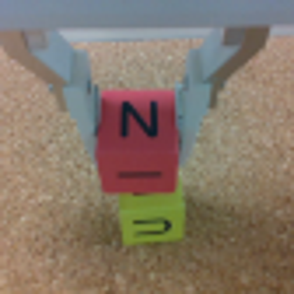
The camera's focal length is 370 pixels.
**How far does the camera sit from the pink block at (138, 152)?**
16.4 centimetres

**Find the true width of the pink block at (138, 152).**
3.5 centimetres

